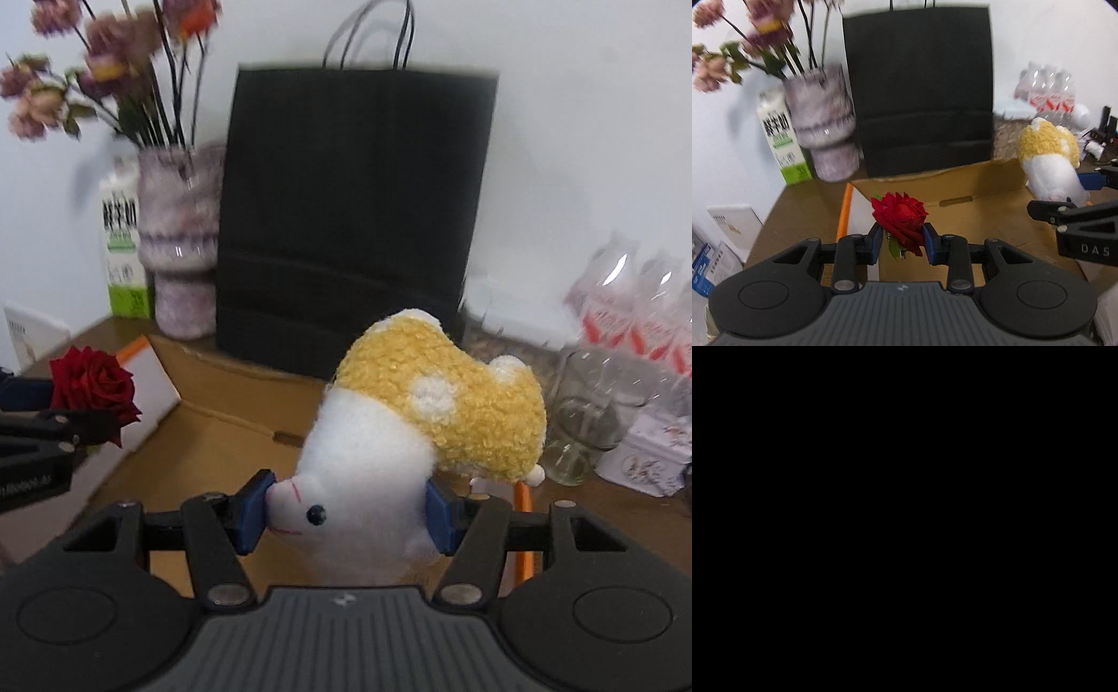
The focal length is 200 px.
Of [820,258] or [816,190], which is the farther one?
[816,190]

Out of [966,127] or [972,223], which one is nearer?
[972,223]

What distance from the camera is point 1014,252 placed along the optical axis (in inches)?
3.11

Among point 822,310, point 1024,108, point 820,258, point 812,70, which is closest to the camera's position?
point 822,310

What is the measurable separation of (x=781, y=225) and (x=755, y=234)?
2.097 feet

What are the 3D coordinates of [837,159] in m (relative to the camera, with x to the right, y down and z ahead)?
(-0.137, -0.040, 0.398)

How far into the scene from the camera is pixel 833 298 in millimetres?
51

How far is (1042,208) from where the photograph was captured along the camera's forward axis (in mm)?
145

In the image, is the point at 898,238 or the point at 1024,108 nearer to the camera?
the point at 898,238

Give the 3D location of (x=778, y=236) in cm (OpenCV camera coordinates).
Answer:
(-23.1, 10.8, 30.5)

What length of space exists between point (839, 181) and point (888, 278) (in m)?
0.260

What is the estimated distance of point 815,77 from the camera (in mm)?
286

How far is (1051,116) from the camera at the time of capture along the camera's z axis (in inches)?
14.77

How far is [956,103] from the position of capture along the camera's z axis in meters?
0.331

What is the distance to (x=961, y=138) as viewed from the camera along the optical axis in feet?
1.214

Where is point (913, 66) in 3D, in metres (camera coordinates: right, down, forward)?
(0.018, -0.189, 0.298)

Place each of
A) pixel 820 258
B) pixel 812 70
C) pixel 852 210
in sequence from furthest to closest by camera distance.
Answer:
pixel 812 70 → pixel 852 210 → pixel 820 258

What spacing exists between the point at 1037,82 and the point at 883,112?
373 millimetres

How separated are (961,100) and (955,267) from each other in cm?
32.1

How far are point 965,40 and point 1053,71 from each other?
11.52 inches

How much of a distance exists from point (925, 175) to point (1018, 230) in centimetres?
17.0

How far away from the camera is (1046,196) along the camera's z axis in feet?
0.496

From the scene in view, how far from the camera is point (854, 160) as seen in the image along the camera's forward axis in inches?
16.96
